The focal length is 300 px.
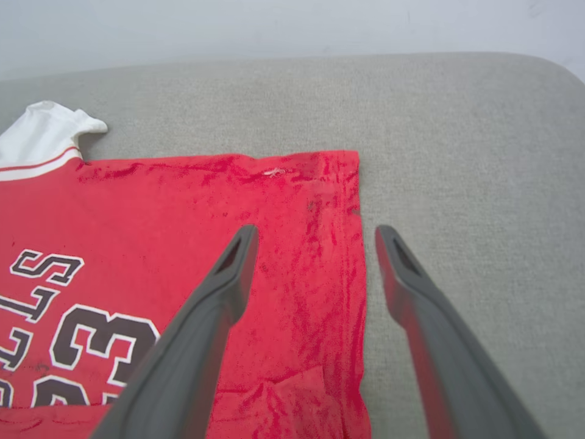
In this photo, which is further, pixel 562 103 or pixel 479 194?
pixel 562 103

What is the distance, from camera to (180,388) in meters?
0.060

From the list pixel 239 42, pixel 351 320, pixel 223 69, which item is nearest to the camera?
pixel 351 320

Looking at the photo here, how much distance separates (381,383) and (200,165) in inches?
8.91

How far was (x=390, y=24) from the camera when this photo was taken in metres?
0.507

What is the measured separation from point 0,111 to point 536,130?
2.145ft

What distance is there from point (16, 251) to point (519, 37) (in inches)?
30.20

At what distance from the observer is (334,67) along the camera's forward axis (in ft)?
1.222

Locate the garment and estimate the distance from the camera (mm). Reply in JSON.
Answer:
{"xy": [166, 243], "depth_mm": 246}

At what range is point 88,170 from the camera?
0.300 meters

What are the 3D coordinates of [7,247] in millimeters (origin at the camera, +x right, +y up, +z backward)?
(-250, -24, -266)

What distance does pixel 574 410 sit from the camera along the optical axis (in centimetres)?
16.3

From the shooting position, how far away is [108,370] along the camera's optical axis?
20.8 cm

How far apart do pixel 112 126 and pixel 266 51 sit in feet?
1.145

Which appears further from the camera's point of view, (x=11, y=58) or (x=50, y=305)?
(x=11, y=58)

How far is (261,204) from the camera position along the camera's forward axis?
253 mm

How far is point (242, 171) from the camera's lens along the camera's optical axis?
0.871 feet

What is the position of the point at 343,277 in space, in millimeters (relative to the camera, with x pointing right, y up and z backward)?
(37, -42, -215)
